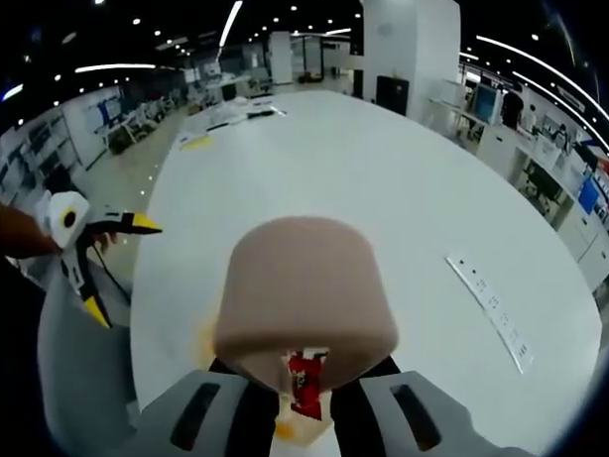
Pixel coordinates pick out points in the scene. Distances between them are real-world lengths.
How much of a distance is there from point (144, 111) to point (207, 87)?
77.35 inches

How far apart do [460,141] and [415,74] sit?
0.998 meters

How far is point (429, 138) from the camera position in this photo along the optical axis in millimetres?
746

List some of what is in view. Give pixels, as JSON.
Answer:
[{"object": "small red packet", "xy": [307, 380]}]

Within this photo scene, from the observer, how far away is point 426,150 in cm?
65.0

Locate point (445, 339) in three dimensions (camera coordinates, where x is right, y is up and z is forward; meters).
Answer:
(0.207, -0.162, 0.225)

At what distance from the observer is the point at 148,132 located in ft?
13.303

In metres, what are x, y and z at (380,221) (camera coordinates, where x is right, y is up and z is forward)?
(0.150, 0.014, 0.399)

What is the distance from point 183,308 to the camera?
0.281 metres

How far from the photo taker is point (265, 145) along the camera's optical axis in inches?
26.78

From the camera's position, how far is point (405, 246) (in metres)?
0.352

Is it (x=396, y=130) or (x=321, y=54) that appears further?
(x=321, y=54)

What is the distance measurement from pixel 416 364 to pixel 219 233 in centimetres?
40.6

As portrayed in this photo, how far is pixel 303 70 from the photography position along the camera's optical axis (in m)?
4.699

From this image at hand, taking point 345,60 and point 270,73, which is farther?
point 270,73

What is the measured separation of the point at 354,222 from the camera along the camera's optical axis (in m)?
0.397

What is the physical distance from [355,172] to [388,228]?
0.205m

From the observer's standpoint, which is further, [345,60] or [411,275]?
[345,60]
